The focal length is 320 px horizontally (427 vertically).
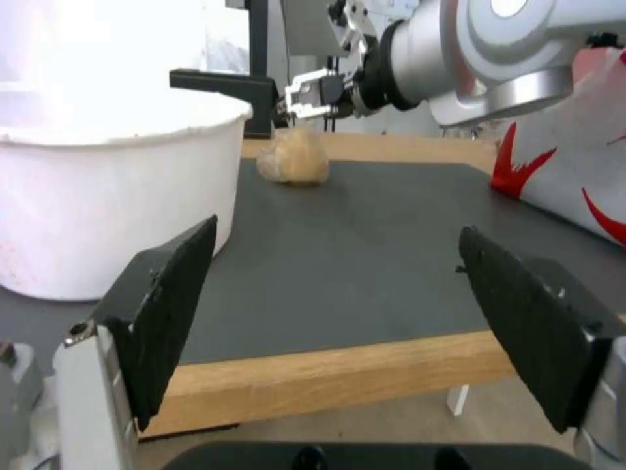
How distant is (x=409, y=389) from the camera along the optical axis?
213 millimetres

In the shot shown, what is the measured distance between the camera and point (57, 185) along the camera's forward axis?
18.5cm

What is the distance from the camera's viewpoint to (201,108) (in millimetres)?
358

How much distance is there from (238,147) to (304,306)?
119 millimetres

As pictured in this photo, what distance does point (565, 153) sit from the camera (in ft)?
1.262

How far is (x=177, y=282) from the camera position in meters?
0.101

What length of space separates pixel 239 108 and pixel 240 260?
0.118m

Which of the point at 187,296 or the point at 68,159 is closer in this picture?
the point at 187,296

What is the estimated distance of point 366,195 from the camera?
445mm

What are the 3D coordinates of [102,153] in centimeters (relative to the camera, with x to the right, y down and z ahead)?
(-12.4, -3.6, 18.4)

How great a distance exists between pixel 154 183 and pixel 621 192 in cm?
45.4

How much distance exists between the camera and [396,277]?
0.926 ft

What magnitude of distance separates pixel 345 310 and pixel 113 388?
0.183 m

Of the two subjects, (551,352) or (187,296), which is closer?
(551,352)

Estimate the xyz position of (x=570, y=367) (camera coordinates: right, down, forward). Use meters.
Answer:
(0.065, 0.025, 0.079)

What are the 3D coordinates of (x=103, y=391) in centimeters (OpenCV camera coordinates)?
(-4.3, 2.4, 6.4)

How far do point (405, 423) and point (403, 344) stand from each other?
3.449 ft

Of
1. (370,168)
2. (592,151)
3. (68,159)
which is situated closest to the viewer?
(68,159)

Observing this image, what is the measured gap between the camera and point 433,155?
0.701 m

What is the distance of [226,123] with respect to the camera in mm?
232

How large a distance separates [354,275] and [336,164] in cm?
31.2

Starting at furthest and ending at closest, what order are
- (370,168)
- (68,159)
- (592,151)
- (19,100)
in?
(370,168) → (592,151) → (19,100) → (68,159)
